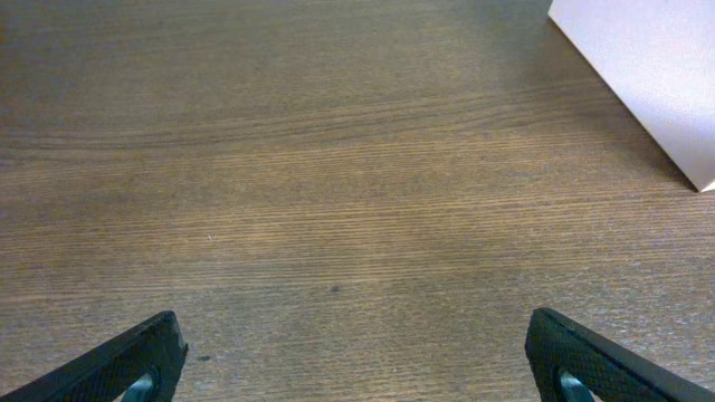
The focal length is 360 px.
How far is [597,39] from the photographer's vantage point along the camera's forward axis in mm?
260

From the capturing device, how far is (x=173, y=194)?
23.8 cm

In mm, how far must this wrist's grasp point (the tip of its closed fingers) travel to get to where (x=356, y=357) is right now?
94

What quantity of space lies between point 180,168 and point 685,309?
0.30 meters

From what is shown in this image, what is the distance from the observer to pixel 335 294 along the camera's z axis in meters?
0.20

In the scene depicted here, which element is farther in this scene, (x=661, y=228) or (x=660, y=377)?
(x=661, y=228)

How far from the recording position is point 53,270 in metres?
0.21

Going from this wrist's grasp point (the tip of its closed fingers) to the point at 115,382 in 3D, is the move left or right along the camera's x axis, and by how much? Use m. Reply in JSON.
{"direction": "left", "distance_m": 0.046}

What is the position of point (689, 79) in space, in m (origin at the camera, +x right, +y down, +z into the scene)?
(0.186, -0.069, 0.202)

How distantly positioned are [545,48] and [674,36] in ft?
0.30

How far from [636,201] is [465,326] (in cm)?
13.0

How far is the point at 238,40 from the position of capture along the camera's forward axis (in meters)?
0.32

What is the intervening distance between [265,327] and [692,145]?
0.26 metres

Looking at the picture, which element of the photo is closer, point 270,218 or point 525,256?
point 525,256

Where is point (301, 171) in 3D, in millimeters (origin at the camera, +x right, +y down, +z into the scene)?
(-38, -20, 240)

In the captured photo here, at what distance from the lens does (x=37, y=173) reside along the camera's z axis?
0.26 meters

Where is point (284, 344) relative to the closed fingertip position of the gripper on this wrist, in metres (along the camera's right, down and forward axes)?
(-0.037, 0.039, 0.089)

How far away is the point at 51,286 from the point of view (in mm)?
210

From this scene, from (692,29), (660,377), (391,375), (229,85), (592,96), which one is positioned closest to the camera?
(660,377)

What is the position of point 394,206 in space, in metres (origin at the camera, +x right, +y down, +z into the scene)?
(0.022, 0.002, 0.222)

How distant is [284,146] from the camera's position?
0.25 meters

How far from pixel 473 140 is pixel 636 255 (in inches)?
4.45

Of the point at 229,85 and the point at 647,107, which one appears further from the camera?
the point at 229,85

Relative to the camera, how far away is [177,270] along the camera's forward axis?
0.21 m

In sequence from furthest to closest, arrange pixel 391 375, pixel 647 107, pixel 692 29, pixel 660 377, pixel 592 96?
pixel 592 96
pixel 647 107
pixel 692 29
pixel 391 375
pixel 660 377

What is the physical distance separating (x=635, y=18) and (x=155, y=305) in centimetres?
33.7

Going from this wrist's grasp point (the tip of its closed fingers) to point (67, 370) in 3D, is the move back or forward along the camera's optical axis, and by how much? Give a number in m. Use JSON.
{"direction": "back", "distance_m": 0.032}
